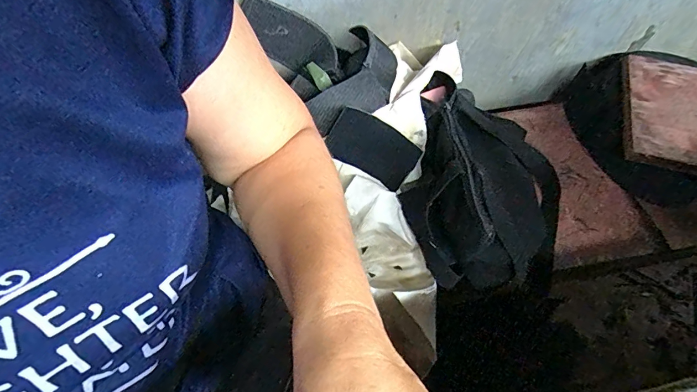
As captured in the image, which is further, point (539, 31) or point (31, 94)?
point (539, 31)

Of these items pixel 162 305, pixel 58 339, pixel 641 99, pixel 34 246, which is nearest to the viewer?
pixel 34 246

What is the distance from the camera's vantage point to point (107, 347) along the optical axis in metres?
0.216

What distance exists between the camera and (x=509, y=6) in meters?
0.557

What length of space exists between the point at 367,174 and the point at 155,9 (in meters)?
0.355

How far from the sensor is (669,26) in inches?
25.43

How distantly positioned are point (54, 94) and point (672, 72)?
2.410 feet

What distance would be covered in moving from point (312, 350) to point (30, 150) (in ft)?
0.455

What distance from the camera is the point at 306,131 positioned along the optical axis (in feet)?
1.040

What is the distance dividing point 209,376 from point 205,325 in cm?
4.2

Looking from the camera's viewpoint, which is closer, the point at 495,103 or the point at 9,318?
the point at 9,318

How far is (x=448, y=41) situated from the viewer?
0.589m

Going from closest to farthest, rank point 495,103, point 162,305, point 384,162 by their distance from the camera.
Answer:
point 162,305, point 384,162, point 495,103

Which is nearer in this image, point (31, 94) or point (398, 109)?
point (31, 94)

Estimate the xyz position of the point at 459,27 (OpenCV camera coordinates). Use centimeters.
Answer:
(15.7, -23.9, 57.0)

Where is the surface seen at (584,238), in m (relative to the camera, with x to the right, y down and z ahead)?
(0.335, 0.060, 0.570)

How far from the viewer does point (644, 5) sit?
1.963 ft

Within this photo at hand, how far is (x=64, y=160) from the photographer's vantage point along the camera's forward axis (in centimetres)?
16.9

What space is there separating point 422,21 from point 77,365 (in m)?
0.538

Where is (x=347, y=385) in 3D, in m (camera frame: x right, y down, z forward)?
(-0.001, 0.073, 0.154)

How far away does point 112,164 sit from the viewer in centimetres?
18.7

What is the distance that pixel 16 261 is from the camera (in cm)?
17.1

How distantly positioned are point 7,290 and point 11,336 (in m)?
0.026
